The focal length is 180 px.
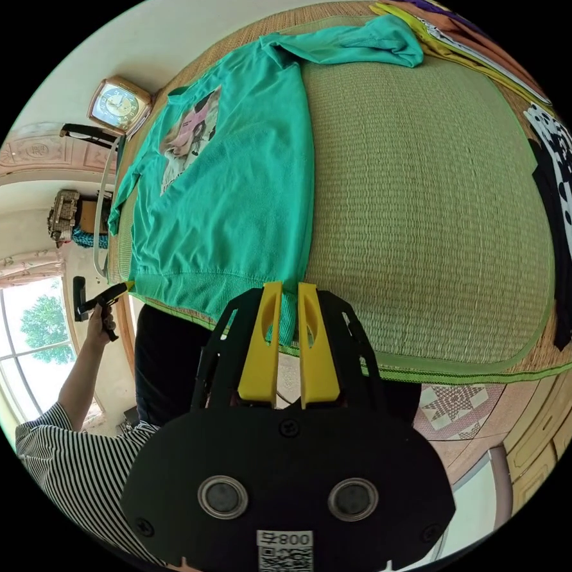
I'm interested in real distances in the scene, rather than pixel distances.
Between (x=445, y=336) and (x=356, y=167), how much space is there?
8.14 inches

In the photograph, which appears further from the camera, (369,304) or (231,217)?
(231,217)

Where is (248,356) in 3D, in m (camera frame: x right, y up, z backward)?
(-0.016, -0.030, -0.071)

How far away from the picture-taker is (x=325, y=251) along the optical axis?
7.58 inches

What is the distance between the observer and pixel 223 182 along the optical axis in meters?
0.25

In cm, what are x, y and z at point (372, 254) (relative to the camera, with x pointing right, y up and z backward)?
(8.7, 3.2, -16.9)

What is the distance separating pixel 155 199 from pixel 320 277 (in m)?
0.52

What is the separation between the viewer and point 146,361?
0.37m

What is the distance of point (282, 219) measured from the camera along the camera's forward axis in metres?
0.20

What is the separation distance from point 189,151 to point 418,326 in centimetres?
53.5

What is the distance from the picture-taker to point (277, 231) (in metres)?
0.20

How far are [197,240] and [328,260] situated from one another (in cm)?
21.4

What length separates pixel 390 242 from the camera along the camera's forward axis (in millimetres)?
158

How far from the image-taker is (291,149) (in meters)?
0.19

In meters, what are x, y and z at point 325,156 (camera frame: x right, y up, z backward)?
(0.046, 0.157, -0.183)

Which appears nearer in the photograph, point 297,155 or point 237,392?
point 237,392

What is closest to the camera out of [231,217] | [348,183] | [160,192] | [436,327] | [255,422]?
[255,422]

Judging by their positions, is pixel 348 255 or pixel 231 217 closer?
pixel 348 255

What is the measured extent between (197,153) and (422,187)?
41.8cm

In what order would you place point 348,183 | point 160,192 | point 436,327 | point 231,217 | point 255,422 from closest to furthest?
point 255,422
point 436,327
point 348,183
point 231,217
point 160,192

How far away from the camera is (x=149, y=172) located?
1.415 feet

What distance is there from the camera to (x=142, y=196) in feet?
1.46

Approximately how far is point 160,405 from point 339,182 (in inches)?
23.13
